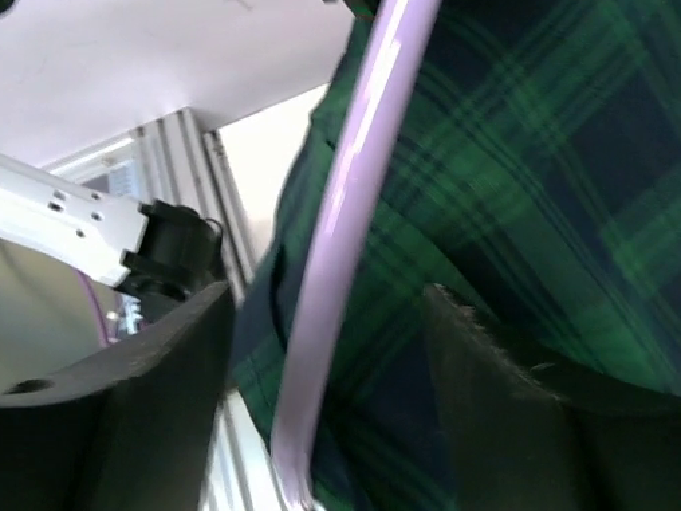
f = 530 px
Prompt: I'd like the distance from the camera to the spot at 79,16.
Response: Roughly 56.1 cm.

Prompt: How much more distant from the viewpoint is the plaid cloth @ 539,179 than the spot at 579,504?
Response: Roughly 10.8 cm.

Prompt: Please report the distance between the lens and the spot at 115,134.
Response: Roughly 69.5 cm.

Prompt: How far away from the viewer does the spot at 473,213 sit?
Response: Roughly 16.5 cm.

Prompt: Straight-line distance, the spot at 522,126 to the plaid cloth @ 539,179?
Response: Roughly 1.8 cm.

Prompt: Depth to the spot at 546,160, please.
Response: Roughly 17.5 cm.

